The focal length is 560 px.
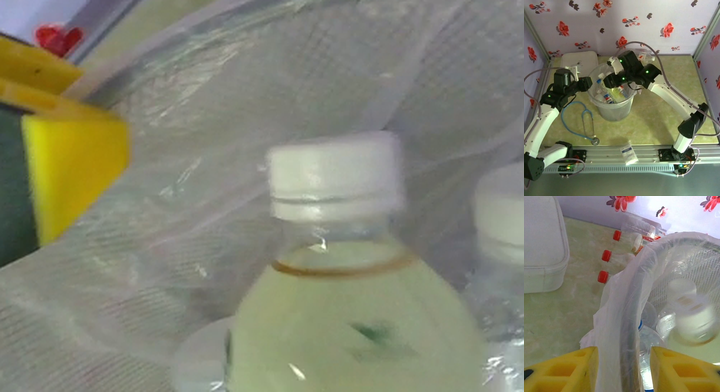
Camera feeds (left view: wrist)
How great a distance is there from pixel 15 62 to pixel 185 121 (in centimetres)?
5.8

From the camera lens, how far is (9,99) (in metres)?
0.132

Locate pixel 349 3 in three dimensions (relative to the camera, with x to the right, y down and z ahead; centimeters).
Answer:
(2.3, -5.2, 16.0)

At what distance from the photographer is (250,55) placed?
0.170 m

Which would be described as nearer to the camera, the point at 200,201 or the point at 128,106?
the point at 128,106

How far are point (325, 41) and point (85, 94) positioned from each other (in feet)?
0.236

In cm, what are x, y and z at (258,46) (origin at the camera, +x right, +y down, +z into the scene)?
(-0.1, -4.4, 16.8)

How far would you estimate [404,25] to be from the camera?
16.1cm

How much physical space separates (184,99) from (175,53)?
0.015 meters

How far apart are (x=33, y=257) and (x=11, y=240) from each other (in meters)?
0.044

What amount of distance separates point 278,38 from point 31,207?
8.5 centimetres

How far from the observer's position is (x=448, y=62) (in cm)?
16.5

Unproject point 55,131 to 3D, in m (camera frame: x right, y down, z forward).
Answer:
(-0.050, -0.016, 0.133)

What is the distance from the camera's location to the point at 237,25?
16.4 cm

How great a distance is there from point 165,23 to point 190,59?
1.440ft

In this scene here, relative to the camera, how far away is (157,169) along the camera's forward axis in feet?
0.613

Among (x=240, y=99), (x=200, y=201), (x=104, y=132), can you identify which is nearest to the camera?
(x=104, y=132)

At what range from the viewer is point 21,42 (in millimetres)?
188

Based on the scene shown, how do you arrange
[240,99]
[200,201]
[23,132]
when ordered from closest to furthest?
[23,132] < [240,99] < [200,201]

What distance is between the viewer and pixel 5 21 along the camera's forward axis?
23.44 inches

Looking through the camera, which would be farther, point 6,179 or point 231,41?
point 231,41

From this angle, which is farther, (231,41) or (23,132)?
(231,41)

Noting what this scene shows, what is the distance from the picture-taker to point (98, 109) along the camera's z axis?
0.156 metres
